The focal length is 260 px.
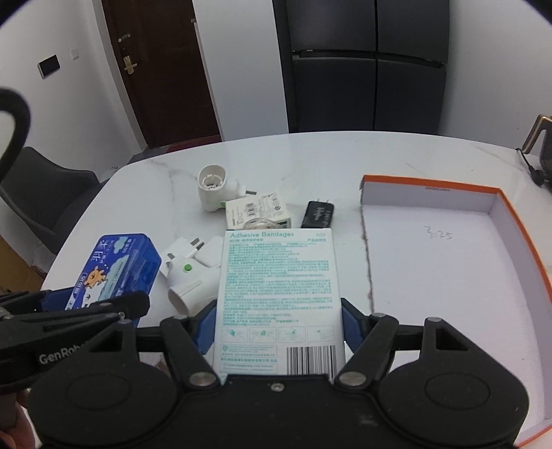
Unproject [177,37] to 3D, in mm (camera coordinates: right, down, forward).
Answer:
(-767, -1575, 1387)

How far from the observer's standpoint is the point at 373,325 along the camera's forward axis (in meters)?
0.094

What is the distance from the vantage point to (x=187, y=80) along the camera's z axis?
1683 mm

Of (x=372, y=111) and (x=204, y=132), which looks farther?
(x=204, y=132)

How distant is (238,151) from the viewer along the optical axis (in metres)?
0.483

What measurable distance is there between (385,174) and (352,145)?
107 millimetres

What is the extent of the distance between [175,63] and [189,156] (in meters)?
1.750

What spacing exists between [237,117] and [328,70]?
0.499 metres

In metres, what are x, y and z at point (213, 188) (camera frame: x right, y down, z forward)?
(-0.087, -0.075, 0.332)

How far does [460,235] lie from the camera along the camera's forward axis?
28.4cm

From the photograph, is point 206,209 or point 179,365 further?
point 206,209

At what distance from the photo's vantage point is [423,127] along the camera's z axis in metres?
1.148

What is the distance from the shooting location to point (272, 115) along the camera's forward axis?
1.150m

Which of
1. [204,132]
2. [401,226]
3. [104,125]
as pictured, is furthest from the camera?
[204,132]

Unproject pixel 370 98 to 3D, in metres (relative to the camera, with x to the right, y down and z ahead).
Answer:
(0.454, -0.716, 1.068)

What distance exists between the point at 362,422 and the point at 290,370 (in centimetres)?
6.9

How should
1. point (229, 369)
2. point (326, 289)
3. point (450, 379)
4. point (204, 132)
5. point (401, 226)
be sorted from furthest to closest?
1. point (204, 132)
2. point (401, 226)
3. point (326, 289)
4. point (229, 369)
5. point (450, 379)

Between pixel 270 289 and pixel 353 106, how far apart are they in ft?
4.160

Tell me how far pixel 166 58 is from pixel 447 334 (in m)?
2.290

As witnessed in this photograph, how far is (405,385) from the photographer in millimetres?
50

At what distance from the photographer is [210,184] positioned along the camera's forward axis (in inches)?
13.98

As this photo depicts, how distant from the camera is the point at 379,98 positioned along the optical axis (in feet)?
3.481

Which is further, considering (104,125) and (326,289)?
(104,125)
